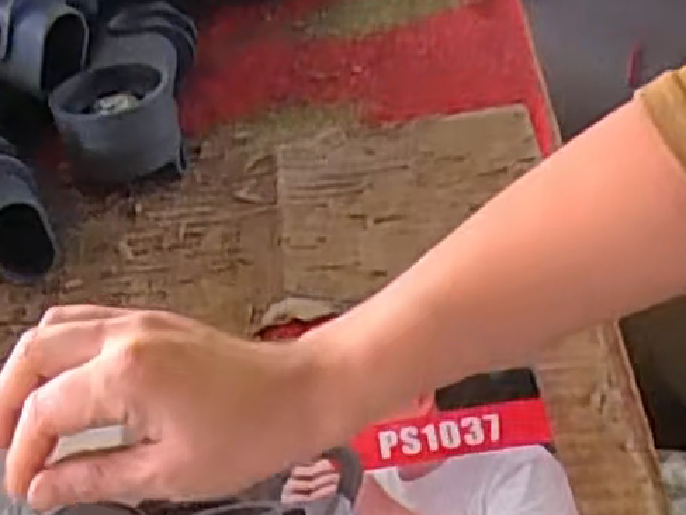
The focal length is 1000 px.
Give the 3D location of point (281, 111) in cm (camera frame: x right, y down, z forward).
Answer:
(-3.7, -8.5, 59.6)

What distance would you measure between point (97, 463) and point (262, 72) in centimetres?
32.8

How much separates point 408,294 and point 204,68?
0.29 m

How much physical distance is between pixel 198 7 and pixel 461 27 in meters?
0.17

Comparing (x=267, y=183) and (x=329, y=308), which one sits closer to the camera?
(x=329, y=308)

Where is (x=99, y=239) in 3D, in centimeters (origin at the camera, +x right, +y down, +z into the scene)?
(-13.3, -1.0, 53.5)

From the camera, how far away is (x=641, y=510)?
40.4 centimetres

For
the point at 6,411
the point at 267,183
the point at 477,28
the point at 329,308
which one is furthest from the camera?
the point at 477,28

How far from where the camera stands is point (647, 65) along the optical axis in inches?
89.62

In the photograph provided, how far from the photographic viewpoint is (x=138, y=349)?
34.9cm

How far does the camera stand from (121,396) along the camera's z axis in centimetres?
34.4

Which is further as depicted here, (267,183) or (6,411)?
(267,183)

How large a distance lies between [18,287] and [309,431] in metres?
0.22

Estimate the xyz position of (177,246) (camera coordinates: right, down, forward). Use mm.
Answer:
(-88, -6, 527)

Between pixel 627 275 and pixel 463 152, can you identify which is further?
pixel 463 152

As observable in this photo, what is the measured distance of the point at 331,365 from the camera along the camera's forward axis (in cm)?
37.4

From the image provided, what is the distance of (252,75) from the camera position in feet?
2.03

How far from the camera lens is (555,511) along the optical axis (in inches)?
15.87

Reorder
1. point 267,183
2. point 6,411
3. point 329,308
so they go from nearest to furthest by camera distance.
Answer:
1. point 6,411
2. point 329,308
3. point 267,183

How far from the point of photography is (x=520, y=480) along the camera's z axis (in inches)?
16.35

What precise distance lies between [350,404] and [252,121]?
26.3 centimetres

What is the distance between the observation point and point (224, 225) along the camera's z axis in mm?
533

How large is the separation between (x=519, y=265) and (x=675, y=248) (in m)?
0.06
